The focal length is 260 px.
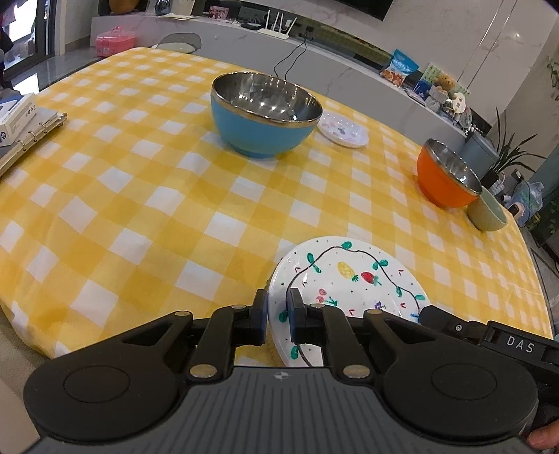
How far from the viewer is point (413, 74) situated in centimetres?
135.3

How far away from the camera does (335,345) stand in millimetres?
72

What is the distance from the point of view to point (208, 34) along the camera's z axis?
1.242 m

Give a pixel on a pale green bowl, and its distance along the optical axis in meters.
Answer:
(487, 213), 0.334 meters

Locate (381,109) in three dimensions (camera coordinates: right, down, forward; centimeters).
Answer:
(62.4, -76.6, 140.0)

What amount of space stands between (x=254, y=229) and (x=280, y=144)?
0.300ft

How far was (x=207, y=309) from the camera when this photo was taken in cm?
17.0

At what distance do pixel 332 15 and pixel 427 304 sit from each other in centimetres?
177.3

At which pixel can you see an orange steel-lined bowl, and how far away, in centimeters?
(445, 174), 30.0 centimeters

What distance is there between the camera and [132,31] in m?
1.210

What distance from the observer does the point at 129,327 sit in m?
0.142

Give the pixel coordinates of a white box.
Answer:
(13,111)

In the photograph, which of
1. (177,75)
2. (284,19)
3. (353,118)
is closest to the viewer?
(177,75)

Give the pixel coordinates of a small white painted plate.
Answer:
[344, 131]

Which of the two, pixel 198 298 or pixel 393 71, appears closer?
pixel 198 298

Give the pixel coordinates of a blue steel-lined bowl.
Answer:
[265, 115]

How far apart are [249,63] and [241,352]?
5.435 feet

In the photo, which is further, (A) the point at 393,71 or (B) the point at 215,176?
(A) the point at 393,71

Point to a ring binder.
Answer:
(24, 143)

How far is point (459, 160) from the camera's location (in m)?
0.363

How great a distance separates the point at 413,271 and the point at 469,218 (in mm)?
244

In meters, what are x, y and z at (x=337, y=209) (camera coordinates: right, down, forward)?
(0.061, -0.025, 0.274)

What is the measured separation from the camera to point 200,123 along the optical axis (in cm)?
29.6
